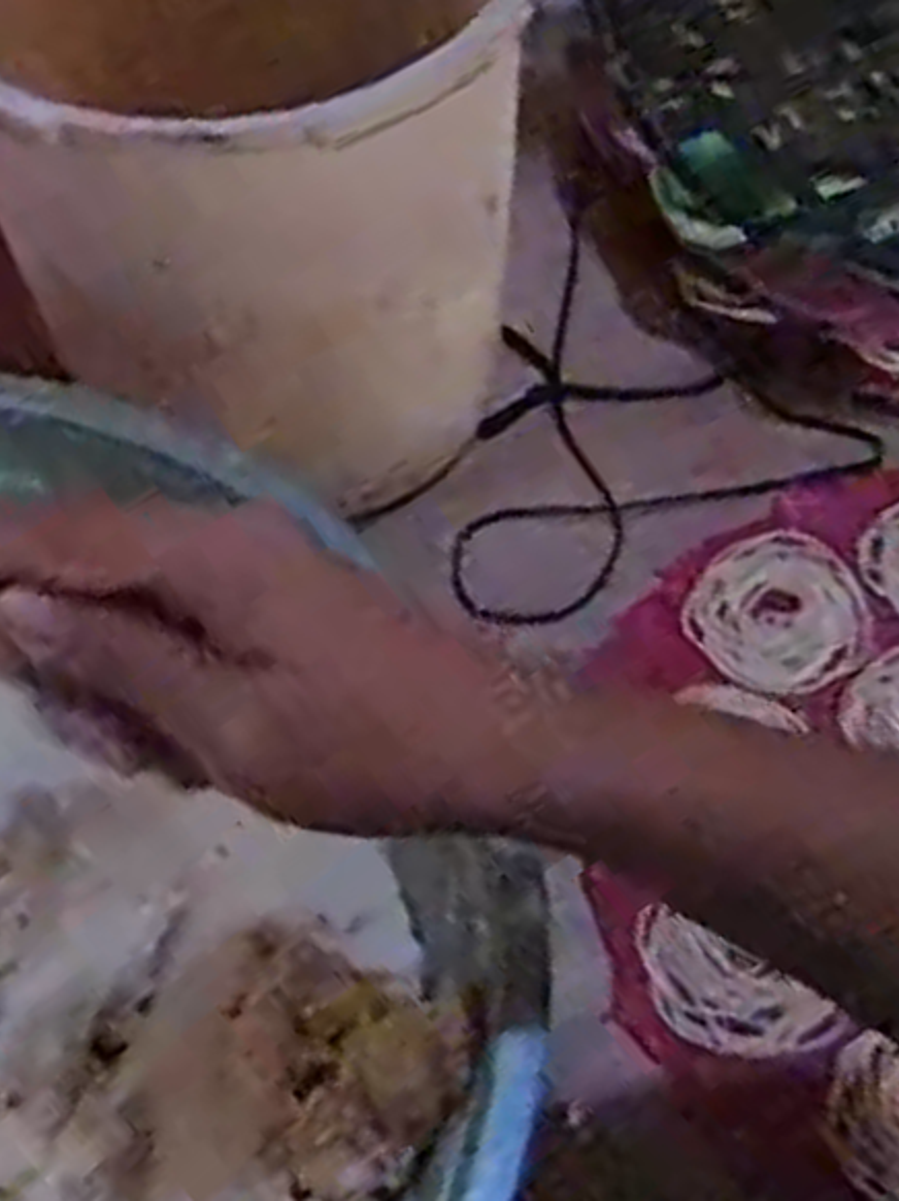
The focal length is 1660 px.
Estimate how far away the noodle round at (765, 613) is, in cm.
71.9
